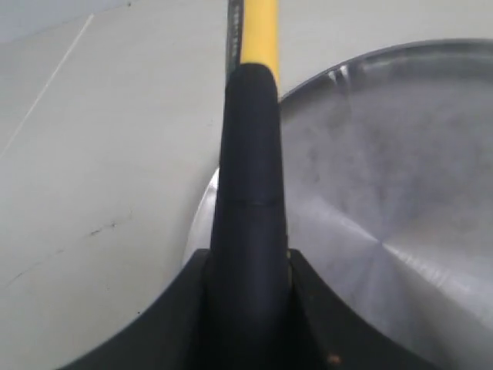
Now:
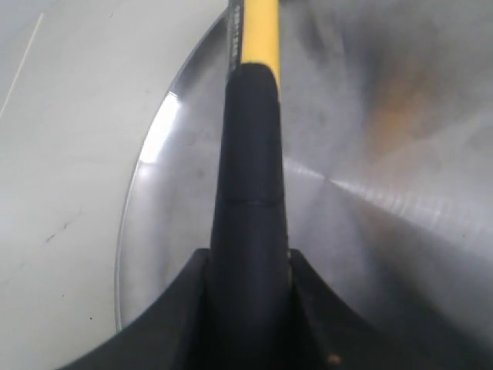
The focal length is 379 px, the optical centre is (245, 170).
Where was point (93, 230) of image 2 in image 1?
[145, 234]
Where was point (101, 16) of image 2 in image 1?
[165, 39]
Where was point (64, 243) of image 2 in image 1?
[111, 240]
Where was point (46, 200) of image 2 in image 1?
[92, 196]
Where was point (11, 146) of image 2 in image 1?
[52, 135]
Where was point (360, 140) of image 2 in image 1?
[411, 219]
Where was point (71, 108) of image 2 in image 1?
[126, 116]
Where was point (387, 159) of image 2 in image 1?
[433, 239]
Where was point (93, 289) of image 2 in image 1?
[142, 288]
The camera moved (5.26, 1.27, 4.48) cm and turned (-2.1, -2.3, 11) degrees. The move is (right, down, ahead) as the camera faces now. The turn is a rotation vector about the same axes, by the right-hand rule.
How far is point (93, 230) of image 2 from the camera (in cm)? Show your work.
Same point in image 1: (145, 234)
Lens distortion: small
Corrected for the turn = (145, 234) rotated by (2.1, 2.3, -11) degrees = (174, 236)
Parallax in x = 174 - 93 = 81 px
Pixels from centre = 174 - 245 = -71 px
Depth = (focal length · move right - pixels from centre · move ahead) / parallax = (379 · 5.26 - (-71) · 4.48) / 81 = (1993.54 - (-318.08)) / 81 = 2311.62 / 81 = 28.5 cm
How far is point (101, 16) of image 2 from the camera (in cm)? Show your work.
Same point in image 1: (165, 39)
Lens distortion: small
Corrected for the turn = (165, 39) rotated by (2.1, 2.3, -11) degrees = (155, 41)
Parallax in x = 155 - 101 = 54 px
Pixels from centre = 155 - 245 = -90 px
Depth = (focal length · move right - pixels from centre · move ahead) / parallax = (379 · 5.26 - (-90) · 4.48) / 54 = (1993.54 - (-403.2)) / 54 = 2396.74 / 54 = 44.4 cm
